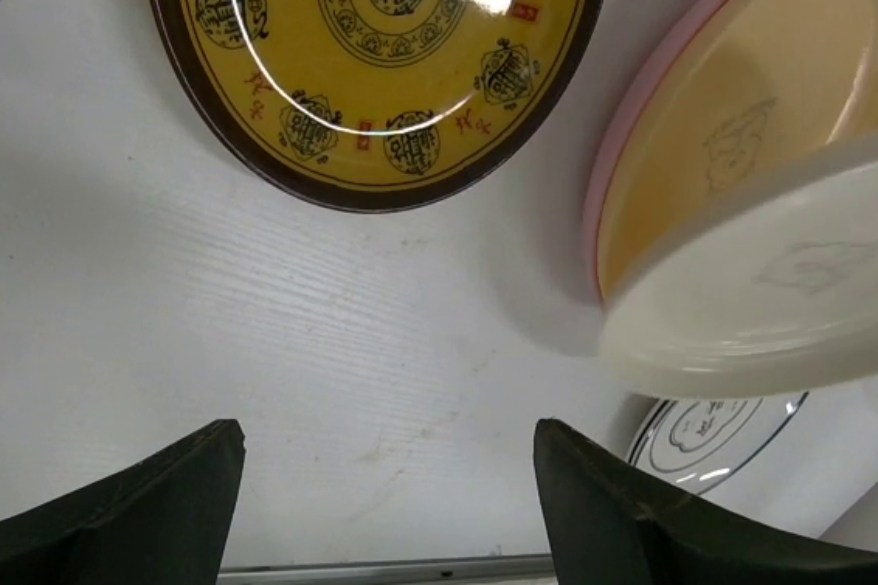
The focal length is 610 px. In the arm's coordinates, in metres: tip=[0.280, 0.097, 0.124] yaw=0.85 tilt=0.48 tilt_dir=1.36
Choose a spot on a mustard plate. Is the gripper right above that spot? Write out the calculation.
Mustard plate: at (373, 78)
Going straight down, the gripper lands at: (268, 242)
Gap right in the picture ≈ 0.043 m
Gap up in the picture ≈ 0.056 m
Picture right, in the arm's axes = (cos(yaw), sin(yaw)) = (cos(0.85), sin(0.85)) = (0.660, 0.751)
Picture up, in the arm's axes = (-sin(yaw), cos(yaw)) = (-0.751, 0.660)
Move = gap right × picture right + gap up × picture up = 0.043 × (0.660, 0.751) + 0.056 × (-0.751, 0.660) = (-0.014, 0.069) m
Target = tip + move = (0.280, 0.097) + (-0.014, 0.069) = (0.266, 0.166) m
Distance to move = √((-0.014)² + 0.069²) = 0.070 m
Lined up (within 0.02 m)? 0.070 ≥ 0.02, so no
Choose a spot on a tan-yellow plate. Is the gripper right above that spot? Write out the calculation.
Tan-yellow plate: at (706, 117)
Going straight down, the gripper lands at: (268, 242)
Gap right in the picture ≈ 0.197 m
Gap up in the picture ≈ 0.026 m
Picture right, in the arm's axes = (cos(yaw), sin(yaw)) = (cos(0.85), sin(0.85)) = (0.660, 0.751)
Picture up, in the arm's axes = (-sin(yaw), cos(yaw)) = (-0.751, 0.660)
Move = gap right × picture right + gap up × picture up = 0.197 × (0.660, 0.751) + 0.026 × (-0.751, 0.660) = (0.110, 0.165) m
Target = tip + move = (0.280, 0.097) + (0.110, 0.165) = (0.390, 0.262) m
Distance to move = √(0.110² + 0.165²) = 0.198 m
Lined up (within 0.02 m)? 0.198 ≥ 0.02, so no
